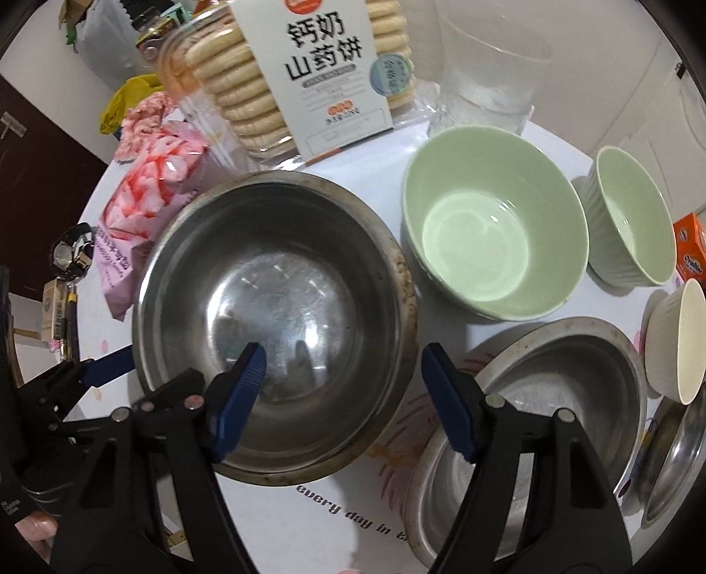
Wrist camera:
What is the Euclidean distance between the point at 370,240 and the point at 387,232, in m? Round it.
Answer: 0.01
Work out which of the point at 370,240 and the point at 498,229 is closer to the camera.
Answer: point at 370,240
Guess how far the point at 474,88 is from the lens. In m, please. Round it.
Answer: 0.12
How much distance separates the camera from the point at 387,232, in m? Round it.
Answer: 0.13
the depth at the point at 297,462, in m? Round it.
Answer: 0.12
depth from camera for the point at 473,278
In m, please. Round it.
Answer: 0.17
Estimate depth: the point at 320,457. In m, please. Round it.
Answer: 0.11
